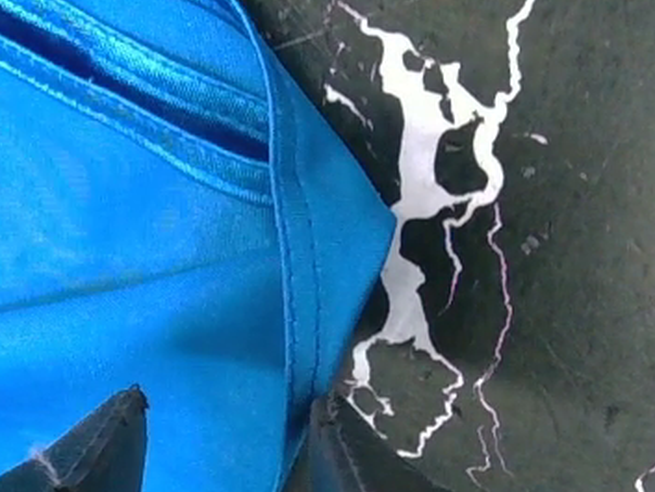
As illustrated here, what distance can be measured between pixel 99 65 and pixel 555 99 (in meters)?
0.089

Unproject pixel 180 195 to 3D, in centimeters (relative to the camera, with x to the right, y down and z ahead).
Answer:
(-3.1, -1.0, 17.1)

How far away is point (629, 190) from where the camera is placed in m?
0.145

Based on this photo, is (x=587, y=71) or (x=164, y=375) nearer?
(x=587, y=71)

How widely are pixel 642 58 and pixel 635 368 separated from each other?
2.28 inches

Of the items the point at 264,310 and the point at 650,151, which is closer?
the point at 650,151

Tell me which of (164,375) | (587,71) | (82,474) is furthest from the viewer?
(164,375)

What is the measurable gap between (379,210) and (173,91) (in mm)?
48

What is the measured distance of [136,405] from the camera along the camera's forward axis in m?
0.139

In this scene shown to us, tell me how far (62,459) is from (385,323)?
0.083 meters

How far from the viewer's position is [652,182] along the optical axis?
0.472 ft

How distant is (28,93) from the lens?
172 millimetres

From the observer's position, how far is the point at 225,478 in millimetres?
194

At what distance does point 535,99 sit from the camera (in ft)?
0.474

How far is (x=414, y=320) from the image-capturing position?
0.167 meters

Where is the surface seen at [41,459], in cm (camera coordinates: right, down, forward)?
(-3.9, 2.9, 10.4)

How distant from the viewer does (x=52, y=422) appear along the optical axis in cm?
20.6

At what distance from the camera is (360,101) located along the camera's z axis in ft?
0.503

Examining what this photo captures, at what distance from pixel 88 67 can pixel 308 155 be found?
0.170ft

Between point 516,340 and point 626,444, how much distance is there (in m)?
0.031

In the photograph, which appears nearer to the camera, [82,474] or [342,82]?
[82,474]

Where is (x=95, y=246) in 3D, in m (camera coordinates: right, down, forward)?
(-0.054, 0.000, 0.183)

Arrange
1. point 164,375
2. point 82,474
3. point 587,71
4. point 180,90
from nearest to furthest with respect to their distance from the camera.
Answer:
1. point 82,474
2. point 587,71
3. point 180,90
4. point 164,375
